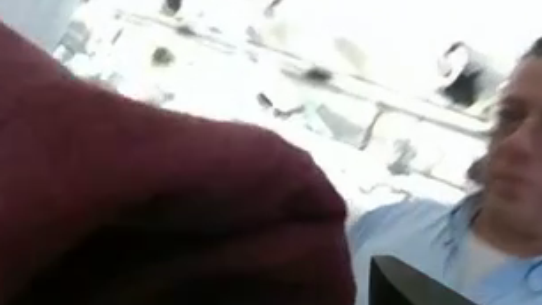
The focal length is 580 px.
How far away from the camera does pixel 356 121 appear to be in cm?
398.0

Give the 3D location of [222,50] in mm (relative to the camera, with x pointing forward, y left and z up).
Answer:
(4136, 351, 724)

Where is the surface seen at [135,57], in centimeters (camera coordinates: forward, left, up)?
(418.6, 98.7, 68.5)

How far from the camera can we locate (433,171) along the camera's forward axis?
12.544 ft

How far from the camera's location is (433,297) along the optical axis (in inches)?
3.34

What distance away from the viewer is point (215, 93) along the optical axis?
4172 millimetres

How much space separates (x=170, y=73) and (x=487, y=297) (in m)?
3.779

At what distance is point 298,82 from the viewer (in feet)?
13.303

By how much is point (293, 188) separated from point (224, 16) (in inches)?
162.36

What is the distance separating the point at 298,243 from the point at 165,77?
4210 millimetres

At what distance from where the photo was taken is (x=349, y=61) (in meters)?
3.963

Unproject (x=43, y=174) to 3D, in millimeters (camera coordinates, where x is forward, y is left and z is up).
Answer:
(85, 34, -3)

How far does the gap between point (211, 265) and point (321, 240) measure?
19mm

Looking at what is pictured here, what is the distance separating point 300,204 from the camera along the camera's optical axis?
95 millimetres

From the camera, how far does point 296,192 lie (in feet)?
0.308

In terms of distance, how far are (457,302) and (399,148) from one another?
391.6 centimetres

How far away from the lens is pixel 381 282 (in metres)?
0.096
